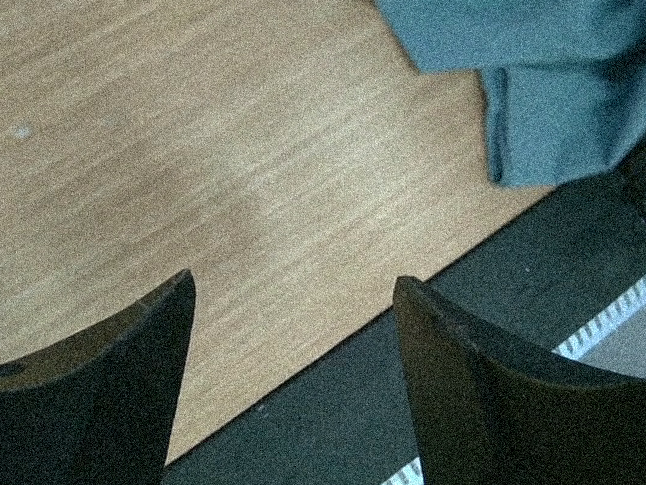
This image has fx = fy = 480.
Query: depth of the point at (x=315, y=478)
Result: 0.327 m
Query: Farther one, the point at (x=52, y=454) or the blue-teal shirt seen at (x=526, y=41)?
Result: the blue-teal shirt seen at (x=526, y=41)
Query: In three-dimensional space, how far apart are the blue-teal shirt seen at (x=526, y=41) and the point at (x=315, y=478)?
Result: 0.334 m
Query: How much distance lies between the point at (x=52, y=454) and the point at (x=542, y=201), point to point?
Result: 0.363 m
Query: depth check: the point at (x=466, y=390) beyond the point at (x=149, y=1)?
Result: no
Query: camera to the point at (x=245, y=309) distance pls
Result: 0.302 m
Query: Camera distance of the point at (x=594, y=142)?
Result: 0.354 m
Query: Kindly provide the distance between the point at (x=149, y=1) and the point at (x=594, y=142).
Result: 0.320 m
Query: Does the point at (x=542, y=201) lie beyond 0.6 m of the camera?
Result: no
